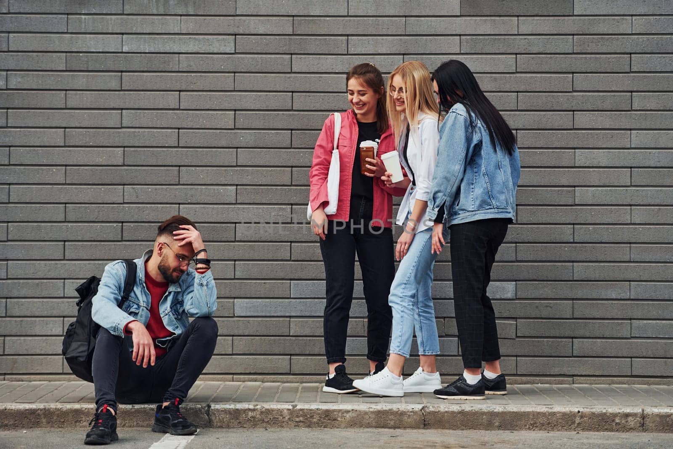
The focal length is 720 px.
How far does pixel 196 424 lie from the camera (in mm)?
4406

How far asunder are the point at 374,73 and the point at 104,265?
251 centimetres

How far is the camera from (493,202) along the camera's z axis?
4.52m

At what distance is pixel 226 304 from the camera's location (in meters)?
5.52

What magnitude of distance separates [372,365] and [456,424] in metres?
0.89

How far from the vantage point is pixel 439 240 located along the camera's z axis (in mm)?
4594

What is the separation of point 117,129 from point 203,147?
2.20 feet

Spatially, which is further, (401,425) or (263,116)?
(263,116)

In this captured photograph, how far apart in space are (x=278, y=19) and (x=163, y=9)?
890 millimetres

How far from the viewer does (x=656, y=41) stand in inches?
217

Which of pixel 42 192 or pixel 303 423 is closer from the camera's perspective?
pixel 303 423

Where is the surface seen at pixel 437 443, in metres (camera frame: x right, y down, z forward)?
(0.56, 1.21, 3.99)

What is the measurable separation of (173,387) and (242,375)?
1.35 m

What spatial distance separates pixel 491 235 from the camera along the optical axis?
4590mm

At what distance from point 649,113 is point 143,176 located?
12.8ft

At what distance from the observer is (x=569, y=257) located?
5492mm

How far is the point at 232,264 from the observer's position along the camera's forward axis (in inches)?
218

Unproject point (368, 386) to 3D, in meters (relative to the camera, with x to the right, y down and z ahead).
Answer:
(0.20, 1.04, 4.64)

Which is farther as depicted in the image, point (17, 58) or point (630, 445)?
point (17, 58)

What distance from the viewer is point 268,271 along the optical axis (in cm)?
554

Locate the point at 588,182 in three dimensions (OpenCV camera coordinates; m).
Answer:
(1.93, -0.32, 5.51)
